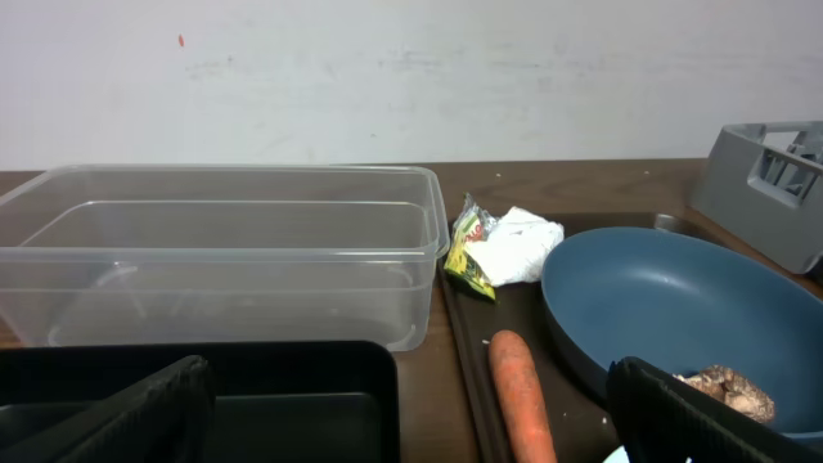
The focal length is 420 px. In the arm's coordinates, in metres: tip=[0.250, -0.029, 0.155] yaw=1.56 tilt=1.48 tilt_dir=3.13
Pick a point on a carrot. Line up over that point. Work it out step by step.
Carrot: at (518, 391)
Spot straight below the gripper: below the image
Offset right in the image ≈ 0.071 m
Offset up in the image ≈ 0.105 m
Image right, in the arm's axes = (cos(yaw), sin(yaw)) = (cos(1.56), sin(1.56)) = (0.011, 1.000)
Image up, in the arm's axes = (-sin(yaw), cos(yaw)) = (-1.000, 0.011)
Move = offset right × image right + offset up × image up = 0.071 × (0.011, 1.000) + 0.105 × (-1.000, 0.011) = (-0.104, 0.072) m
Target = tip + move = (0.250, -0.029) + (-0.104, 0.072) = (0.146, 0.043) m
Distance to move = √((-0.104)² + 0.072²) = 0.126 m
Already lined up (within 0.02 m)? 0.126 ≥ 0.02, so no
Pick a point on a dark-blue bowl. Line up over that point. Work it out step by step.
Dark-blue bowl: at (659, 297)
Spot straight below the gripper: below the image
Offset right in the image ≈ 0.223 m
Offset up in the image ≈ 0.220 m
Image right, in the arm's axes = (cos(yaw), sin(yaw)) = (cos(1.56), sin(1.56)) = (0.011, 1.000)
Image up, in the arm's axes = (-sin(yaw), cos(yaw)) = (-1.000, 0.011)
Move = offset right × image right + offset up × image up = 0.223 × (0.011, 1.000) + 0.220 × (-1.000, 0.011) = (-0.218, 0.225) m
Target = tip + move = (0.250, -0.029) + (-0.218, 0.225) = (0.032, 0.196) m
Distance to move = √((-0.218)² + 0.225²) = 0.313 m
Already lined up (within 0.02 m)? 0.313 ≥ 0.02, so no
